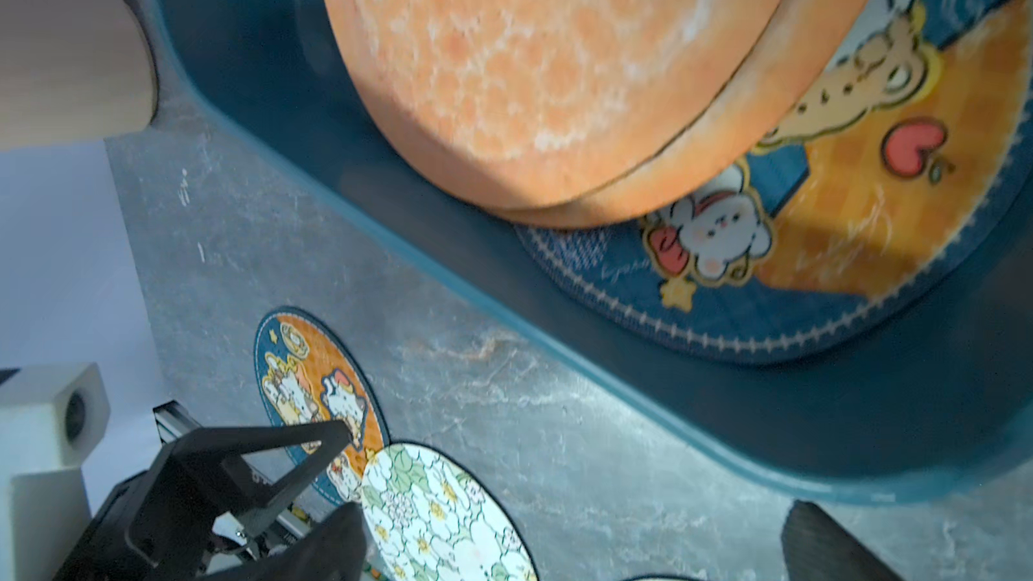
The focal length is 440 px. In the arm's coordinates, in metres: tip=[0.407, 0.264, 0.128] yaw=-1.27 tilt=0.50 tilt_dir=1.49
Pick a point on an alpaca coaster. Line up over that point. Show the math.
Alpaca coaster: pixel (878, 181)
Going straight down, the gripper lands at: (690, 340)
Gap right in the image ≈ 0.057 m
Gap up in the image ≈ 0.067 m
Image right, in the arm's axes = (cos(yaw), sin(yaw)) = (cos(-1.27), sin(-1.27)) = (0.296, -0.955)
Image up, in the arm's axes = (-sin(yaw), cos(yaw)) = (0.955, 0.296)
Move = gap right × image right + gap up × image up = 0.057 × (0.296, -0.955) + 0.067 × (0.955, 0.296) = (0.081, -0.035) m
Target = tip + move = (0.407, 0.264) + (0.081, -0.035) = (0.488, 0.229) m
Length of the move = √(0.081² + (-0.035)²) = 0.088 m
Lined up to begin with (within 0.02 m)? 0.088 ≥ 0.02, so no
